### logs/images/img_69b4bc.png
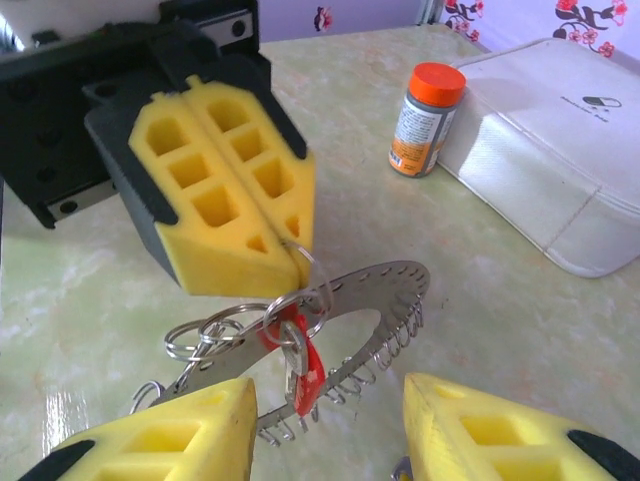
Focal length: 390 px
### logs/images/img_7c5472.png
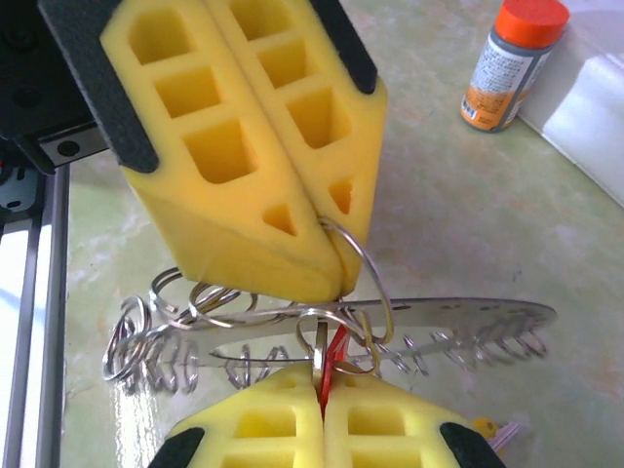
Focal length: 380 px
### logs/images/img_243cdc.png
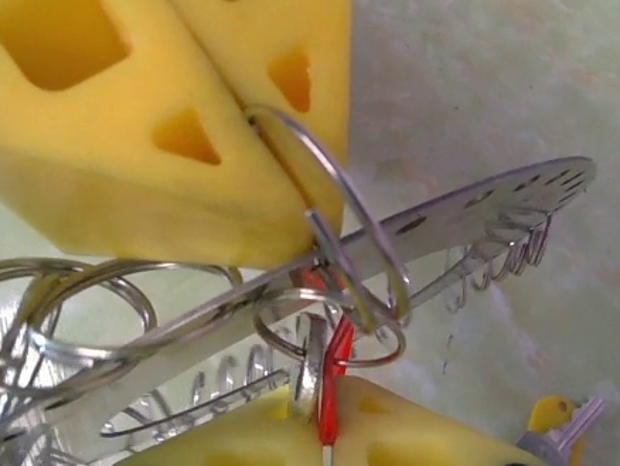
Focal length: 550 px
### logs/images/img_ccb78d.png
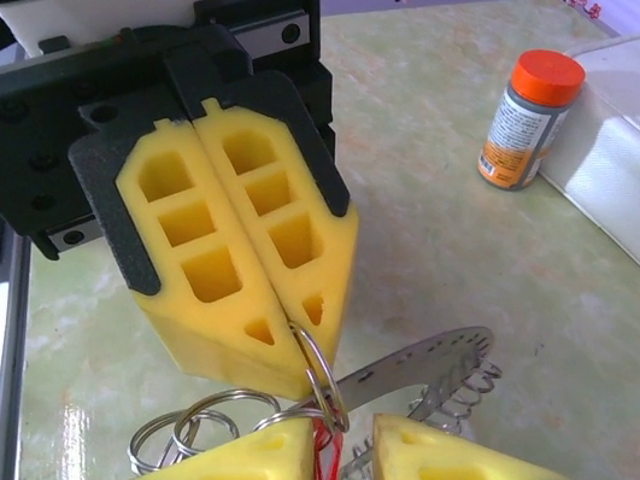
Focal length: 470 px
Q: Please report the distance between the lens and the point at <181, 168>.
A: 11 cm
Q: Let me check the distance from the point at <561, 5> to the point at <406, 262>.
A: 56 cm
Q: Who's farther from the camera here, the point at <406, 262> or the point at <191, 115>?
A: the point at <406, 262>
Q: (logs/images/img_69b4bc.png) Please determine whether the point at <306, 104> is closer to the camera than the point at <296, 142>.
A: no
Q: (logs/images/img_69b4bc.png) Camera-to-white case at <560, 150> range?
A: 34 cm
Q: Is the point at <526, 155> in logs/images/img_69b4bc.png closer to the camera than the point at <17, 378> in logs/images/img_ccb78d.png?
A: no
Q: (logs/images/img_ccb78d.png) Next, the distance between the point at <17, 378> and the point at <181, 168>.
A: 27 cm
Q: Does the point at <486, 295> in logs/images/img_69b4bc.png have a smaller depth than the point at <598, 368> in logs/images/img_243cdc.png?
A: no
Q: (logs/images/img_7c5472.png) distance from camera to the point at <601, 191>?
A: 34 cm
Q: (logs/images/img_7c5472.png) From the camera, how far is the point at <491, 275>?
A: 29 cm
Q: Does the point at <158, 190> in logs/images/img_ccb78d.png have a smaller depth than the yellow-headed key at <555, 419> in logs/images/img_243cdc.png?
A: yes
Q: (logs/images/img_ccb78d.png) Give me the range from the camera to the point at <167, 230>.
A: 10 cm
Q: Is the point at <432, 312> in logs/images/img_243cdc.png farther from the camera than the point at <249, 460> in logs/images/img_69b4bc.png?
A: yes
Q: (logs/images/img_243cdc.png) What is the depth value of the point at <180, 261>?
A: 7 cm
